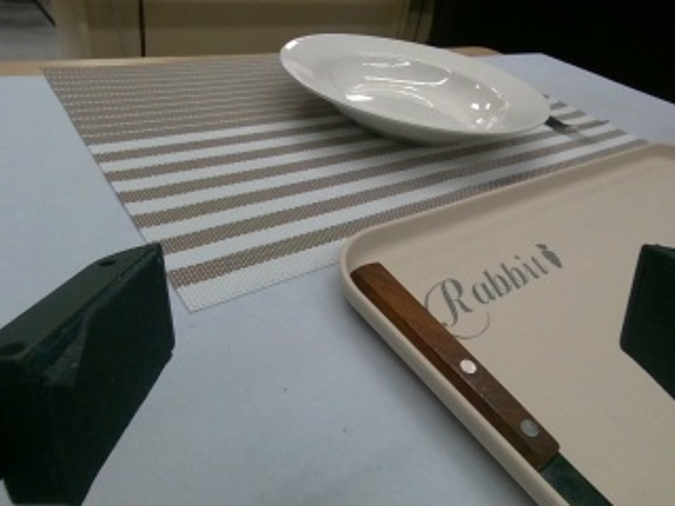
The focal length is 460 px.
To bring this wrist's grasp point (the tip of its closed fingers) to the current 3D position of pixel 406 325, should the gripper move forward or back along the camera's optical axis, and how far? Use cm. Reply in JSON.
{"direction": "forward", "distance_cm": 6.1}

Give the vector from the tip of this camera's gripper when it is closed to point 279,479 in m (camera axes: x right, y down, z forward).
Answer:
(-0.029, 0.065, 0.024)

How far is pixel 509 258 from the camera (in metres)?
0.24

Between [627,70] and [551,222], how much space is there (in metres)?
1.07

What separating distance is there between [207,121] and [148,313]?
26.4 centimetres

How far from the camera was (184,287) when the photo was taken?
0.627 ft

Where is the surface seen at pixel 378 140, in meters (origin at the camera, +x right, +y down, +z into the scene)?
(0.031, -0.083, 0.337)

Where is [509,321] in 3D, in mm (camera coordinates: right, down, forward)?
(76, 30, 200)

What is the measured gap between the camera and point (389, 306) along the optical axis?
7.01 inches

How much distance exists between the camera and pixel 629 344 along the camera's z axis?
94 millimetres

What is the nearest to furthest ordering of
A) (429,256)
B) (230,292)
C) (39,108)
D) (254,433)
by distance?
(254,433), (230,292), (429,256), (39,108)

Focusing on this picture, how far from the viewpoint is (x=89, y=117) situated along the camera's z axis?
29.9 centimetres

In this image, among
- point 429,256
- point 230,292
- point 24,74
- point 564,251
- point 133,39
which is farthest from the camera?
point 133,39

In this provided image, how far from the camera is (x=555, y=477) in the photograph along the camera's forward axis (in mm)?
134

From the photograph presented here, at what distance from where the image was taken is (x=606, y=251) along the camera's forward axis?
257 mm

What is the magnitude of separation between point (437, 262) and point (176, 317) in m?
0.12

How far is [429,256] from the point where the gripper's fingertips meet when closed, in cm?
12.3

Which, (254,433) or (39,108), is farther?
(39,108)

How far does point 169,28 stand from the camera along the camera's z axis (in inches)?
55.53

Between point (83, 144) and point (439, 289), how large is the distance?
0.22 meters

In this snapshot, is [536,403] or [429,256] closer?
[536,403]

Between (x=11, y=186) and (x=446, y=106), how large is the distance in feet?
1.06

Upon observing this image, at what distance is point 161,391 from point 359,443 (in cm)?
6.8

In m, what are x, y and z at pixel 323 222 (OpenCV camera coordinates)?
(-0.007, -0.016, 0.244)

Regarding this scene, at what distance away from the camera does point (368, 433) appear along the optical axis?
150 mm

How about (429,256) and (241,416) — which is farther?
(429,256)

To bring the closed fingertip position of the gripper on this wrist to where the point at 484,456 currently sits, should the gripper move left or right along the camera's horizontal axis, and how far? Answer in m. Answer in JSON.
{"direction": "right", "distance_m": 0.036}
